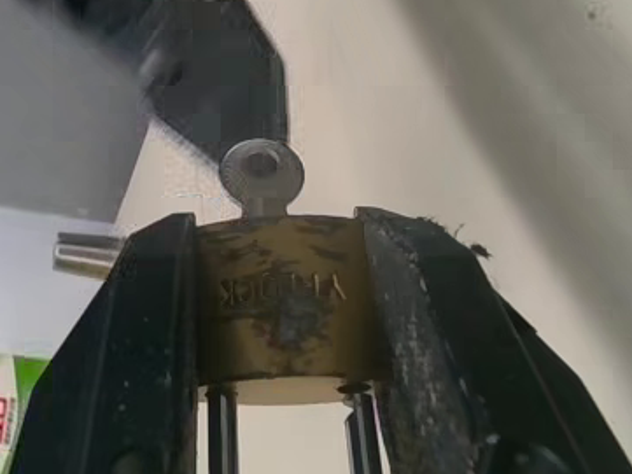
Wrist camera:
Operator: Give me the depth of the key at (259, 177).
Robot: 4.2 in.
Operator: camera to the spot at pixel (624, 58) longer than camera to the brass padlock at (277, 319)?
Robot: Yes.
Operator: Depth order question: does the spot at pixel (216, 60) come after the spot at pixel (436, 431) going away from the camera?
Robot: Yes.
Operator: Can you tell how much farther the camera is from the spot at pixel (287, 221) than from the spot at pixel (566, 380)?
Robot: 0.9 in.
Operator: I'd like the distance from the camera to the spot at pixel (104, 322).
Robot: 2.7 in.
Operator: i need the depth for the spot at pixel (347, 285)
Robot: 3.5 in.
